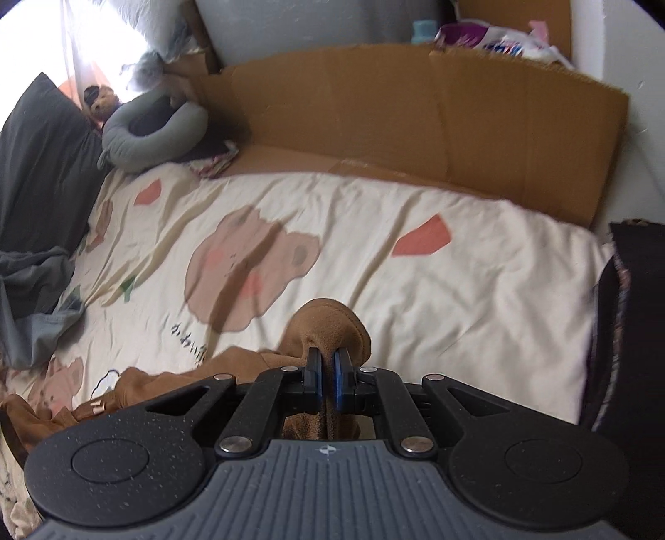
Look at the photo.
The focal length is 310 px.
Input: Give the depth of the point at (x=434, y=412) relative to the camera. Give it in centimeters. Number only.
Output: 7.5
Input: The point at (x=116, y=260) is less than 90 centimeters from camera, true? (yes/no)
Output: Yes
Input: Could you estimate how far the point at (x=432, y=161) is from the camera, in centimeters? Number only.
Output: 42.7
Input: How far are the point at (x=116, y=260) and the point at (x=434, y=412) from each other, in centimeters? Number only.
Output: 63.9
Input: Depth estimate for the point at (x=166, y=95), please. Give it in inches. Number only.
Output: 25.4
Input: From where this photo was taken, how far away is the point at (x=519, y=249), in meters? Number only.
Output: 0.307
